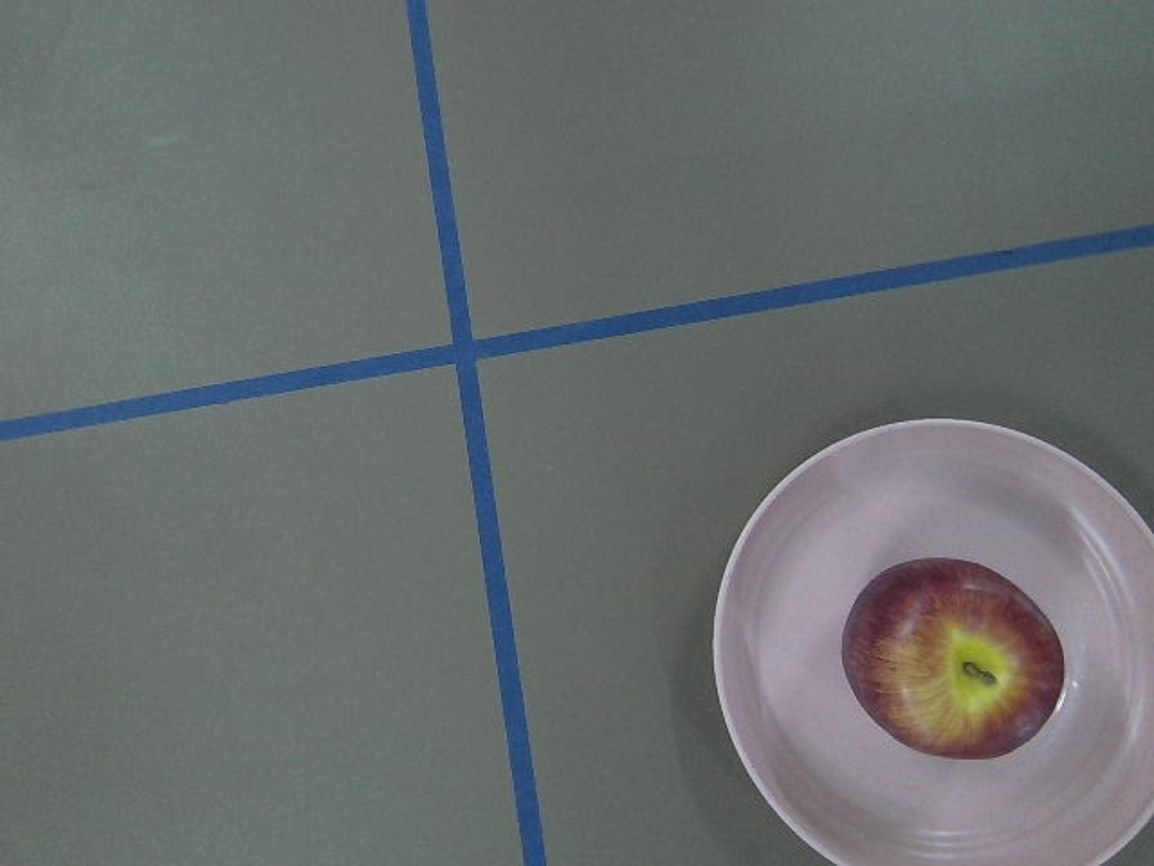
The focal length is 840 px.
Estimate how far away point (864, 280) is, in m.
0.408
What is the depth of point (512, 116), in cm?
43.5
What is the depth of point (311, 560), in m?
0.408
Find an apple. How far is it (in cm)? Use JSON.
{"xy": [951, 657], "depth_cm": 31.5}
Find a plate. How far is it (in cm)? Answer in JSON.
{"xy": [987, 495], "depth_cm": 38.1}
